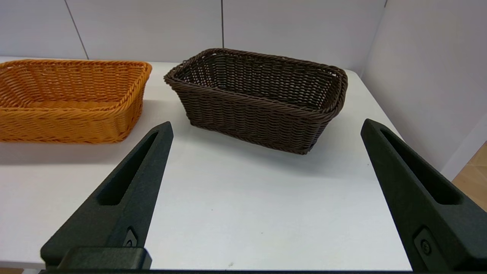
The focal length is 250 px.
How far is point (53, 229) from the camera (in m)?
0.284
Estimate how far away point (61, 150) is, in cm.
39.4
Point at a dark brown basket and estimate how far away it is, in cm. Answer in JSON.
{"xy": [258, 102], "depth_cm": 33.7}
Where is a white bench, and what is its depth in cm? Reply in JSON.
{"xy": [236, 213], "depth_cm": 30.3}
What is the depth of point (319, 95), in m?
0.471
